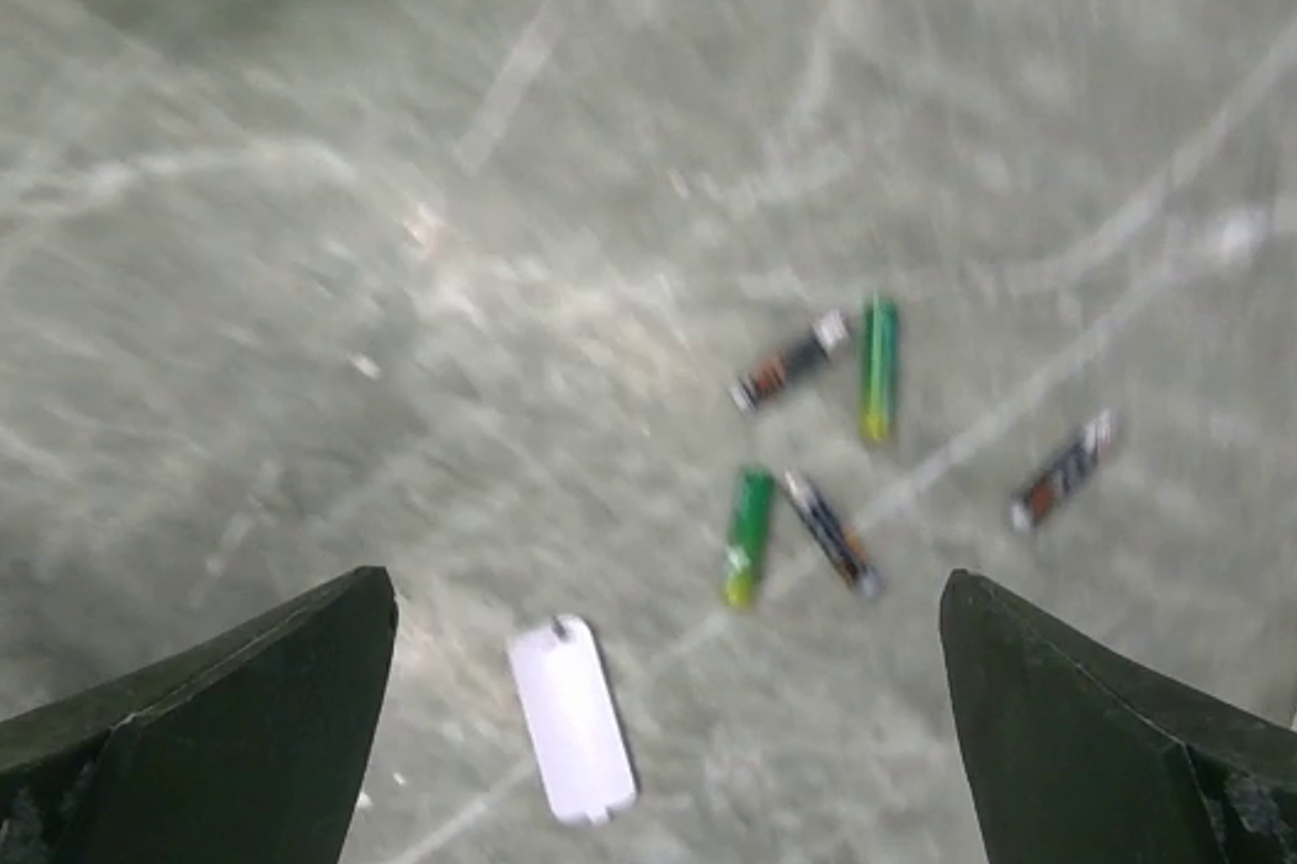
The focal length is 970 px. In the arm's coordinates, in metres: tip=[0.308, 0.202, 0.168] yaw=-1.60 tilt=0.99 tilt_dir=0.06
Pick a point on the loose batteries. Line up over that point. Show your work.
Loose batteries: at (746, 532)
Spot straight below the gripper: (751, 583)
Error right in the image ≈ 0.000 m
Error up in the image ≈ 0.015 m
Image right, in the arm's axes = (cos(yaw), sin(yaw)) = (cos(-1.60), sin(-1.60)) = (-0.029, -1.000)
Image up, in the arm's axes = (-sin(yaw), cos(yaw)) = (1.000, -0.029)
Move = error right × image right + error up × image up = 0.000 × (-0.029, -1.000) + 0.015 × (1.000, -0.029) = (0.015, 0.000) m
New position = tip + move = (0.308, 0.202) + (0.015, 0.000) = (0.323, 0.202) m
Distance to move = √(0.015² + 0.000²) = 0.015 m
Lined up before the move (within 0.02 m)? 0.015 < 0.02, so yes
